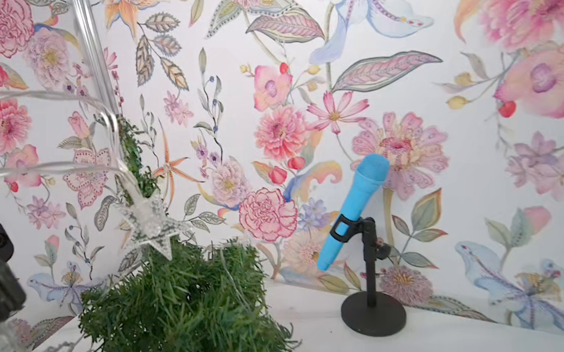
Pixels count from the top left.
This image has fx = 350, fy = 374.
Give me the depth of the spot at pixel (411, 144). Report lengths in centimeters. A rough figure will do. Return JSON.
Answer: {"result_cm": 67}
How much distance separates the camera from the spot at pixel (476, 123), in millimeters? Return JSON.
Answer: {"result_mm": 627}
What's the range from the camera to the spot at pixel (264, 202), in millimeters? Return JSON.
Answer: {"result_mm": 823}
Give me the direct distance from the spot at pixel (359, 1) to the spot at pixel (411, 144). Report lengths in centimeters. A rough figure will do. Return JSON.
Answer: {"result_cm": 24}
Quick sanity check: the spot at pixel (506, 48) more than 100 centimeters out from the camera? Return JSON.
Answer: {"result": false}
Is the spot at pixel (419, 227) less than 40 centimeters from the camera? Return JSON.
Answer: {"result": false}
